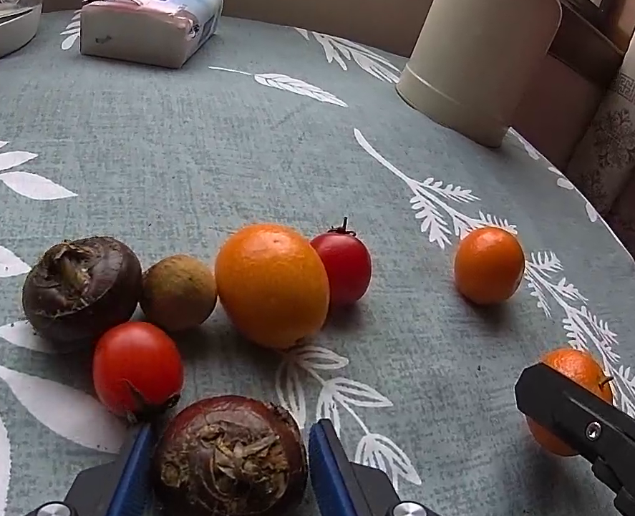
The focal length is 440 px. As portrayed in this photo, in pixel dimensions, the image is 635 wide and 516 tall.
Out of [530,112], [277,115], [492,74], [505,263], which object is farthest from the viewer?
[530,112]

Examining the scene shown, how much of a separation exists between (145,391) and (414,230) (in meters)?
0.174

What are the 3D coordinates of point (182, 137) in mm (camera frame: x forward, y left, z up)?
(233, 72, 69)

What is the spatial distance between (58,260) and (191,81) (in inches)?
8.57

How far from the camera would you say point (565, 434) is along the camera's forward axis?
11.7 cm

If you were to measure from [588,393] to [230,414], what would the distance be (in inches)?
4.52

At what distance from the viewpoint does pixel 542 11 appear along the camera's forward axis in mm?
326

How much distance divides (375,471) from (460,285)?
13.5 centimetres

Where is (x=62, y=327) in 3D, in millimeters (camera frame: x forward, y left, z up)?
(112, 74, -19)

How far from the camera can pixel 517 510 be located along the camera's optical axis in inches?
5.33

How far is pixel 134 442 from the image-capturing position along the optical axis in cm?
9.7

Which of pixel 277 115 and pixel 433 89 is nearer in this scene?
pixel 277 115

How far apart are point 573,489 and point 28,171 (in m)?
0.292

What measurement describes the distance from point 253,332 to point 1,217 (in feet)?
0.398

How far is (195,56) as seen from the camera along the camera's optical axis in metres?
0.348

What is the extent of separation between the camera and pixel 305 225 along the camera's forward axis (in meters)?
0.212

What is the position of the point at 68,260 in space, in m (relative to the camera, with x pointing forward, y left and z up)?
(0.119, 0.075, 0.001)

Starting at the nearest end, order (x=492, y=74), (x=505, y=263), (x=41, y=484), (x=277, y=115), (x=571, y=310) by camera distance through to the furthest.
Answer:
(x=41, y=484), (x=505, y=263), (x=571, y=310), (x=277, y=115), (x=492, y=74)

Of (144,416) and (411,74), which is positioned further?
(411,74)

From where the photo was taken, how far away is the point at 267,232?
14.8 centimetres

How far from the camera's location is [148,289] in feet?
0.435

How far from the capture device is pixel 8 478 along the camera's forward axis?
0.285 feet

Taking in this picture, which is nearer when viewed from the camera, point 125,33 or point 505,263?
point 505,263
